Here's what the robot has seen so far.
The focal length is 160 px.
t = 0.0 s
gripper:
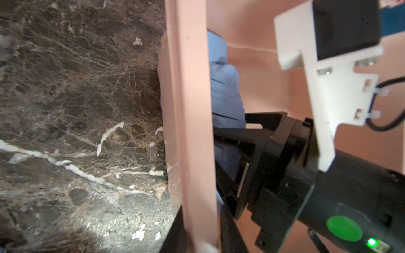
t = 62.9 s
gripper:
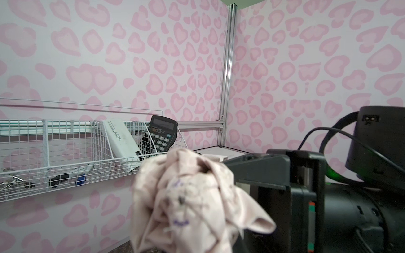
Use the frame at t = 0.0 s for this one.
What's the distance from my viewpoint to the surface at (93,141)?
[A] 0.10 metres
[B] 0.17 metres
B
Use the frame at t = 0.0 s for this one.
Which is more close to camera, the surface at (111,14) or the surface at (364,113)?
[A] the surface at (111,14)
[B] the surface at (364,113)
B
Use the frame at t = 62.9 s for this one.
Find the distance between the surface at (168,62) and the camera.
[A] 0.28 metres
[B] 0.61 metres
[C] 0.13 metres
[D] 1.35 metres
B
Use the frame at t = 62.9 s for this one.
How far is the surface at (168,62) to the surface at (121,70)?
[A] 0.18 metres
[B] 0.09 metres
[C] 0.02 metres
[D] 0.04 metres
A
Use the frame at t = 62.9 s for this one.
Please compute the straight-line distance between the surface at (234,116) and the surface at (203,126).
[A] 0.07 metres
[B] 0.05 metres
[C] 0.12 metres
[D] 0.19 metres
D
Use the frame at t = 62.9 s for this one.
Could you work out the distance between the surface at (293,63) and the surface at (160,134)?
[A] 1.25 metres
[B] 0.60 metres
B
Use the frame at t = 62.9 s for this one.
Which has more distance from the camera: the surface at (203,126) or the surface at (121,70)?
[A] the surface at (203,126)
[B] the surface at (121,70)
A
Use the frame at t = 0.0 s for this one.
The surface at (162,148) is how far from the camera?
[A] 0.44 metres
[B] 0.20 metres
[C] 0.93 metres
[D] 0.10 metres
B
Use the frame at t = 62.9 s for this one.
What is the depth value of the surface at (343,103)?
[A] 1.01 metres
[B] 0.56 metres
B
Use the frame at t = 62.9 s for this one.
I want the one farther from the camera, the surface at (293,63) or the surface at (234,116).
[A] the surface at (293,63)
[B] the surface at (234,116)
B
